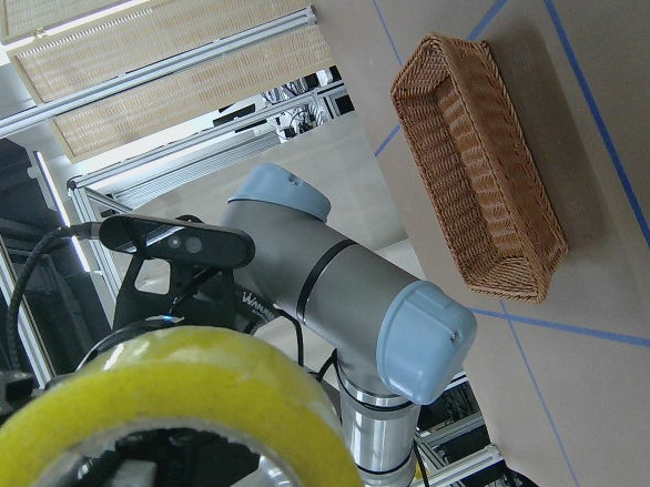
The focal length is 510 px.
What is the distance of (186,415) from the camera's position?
12.7 cm

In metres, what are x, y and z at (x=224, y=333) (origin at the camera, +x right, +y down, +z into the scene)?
(-0.030, 0.027, 0.152)

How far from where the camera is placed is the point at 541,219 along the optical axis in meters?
0.604

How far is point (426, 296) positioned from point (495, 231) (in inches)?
17.53

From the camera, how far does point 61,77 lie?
1.550m

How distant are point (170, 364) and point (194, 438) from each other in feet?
0.302

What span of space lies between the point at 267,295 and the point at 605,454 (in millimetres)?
626

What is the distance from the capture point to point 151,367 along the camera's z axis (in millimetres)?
129

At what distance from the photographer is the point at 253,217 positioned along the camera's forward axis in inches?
15.57

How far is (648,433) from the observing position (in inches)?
24.26

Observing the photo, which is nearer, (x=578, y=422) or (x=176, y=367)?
(x=176, y=367)

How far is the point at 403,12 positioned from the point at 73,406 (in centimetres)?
79.3

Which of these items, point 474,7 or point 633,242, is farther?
point 474,7

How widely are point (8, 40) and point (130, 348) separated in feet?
5.720

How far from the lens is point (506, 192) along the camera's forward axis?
1.908ft

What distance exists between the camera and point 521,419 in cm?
100.6

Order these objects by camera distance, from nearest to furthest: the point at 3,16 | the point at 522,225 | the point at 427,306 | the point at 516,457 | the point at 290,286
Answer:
the point at 427,306
the point at 290,286
the point at 522,225
the point at 516,457
the point at 3,16

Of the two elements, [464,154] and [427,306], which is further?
[464,154]

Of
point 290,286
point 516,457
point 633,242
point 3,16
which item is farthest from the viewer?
point 3,16

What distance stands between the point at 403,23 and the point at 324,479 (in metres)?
0.799

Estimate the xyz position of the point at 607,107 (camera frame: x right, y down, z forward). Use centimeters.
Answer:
(25.6, -12.4, 46.8)

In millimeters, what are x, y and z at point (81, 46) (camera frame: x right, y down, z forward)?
(-732, -594, 1529)

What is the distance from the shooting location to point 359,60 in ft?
3.482
